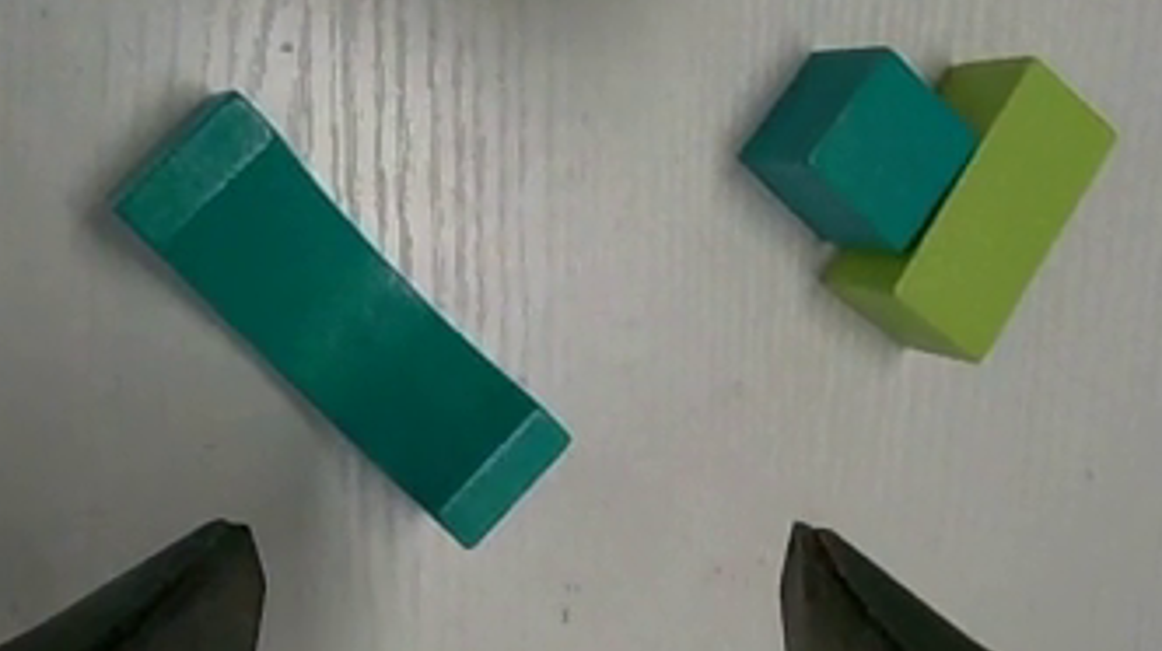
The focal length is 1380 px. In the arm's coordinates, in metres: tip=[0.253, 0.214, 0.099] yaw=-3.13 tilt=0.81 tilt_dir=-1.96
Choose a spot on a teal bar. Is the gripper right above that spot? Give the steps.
Teal bar: at (341, 320)
Where the gripper would land: (356, 444)
Offset right in the image ≈ -0.002 m
Offset up in the image ≈ 0.020 m
Image right, in the arm's axes = (cos(yaw), sin(yaw)) = (cos(-3.13), sin(-3.13)) = (-1.000, -0.012)
Image up, in the arm's axes = (-sin(yaw), cos(yaw)) = (0.012, -1.000)
Move = offset right × image right + offset up × image up = -0.002 × (-1.000, -0.012) + 0.020 × (0.012, -1.000) = (0.002, -0.020) m
Goal = tip + move = (0.253, 0.214) + (0.002, -0.020) = (0.255, 0.194) m
Distance to move = √(0.002² + (-0.020)²) = 0.02010 m
Lined up (within 0.02 m)? 0.02010 ≥ 0.02, so no
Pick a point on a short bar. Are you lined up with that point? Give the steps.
Short bar: at (985, 208)
Where the gripper would land: (356, 444)
Offset right in the image ≈ 0.109 m
Offset up in the image ≈ 0.038 m
Image right, in the arm's axes = (cos(yaw), sin(yaw)) = (cos(-3.13), sin(-3.13)) = (-1.000, -0.012)
Image up, in the arm's axes = (-sin(yaw), cos(yaw)) = (0.012, -1.000)
Move = offset right × image right + offset up × image up = 0.109 × (-1.000, -0.012) + 0.038 × (0.012, -1.000) = (-0.109, -0.039) m
Goal = tip + move = (0.253, 0.214) + (-0.109, -0.039) = (0.144, 0.175) m
Distance to move = √((-0.109)² + (-0.039)²) = 0.116 m
Lined up (within 0.02 m)? 0.116 ≥ 0.02, so no
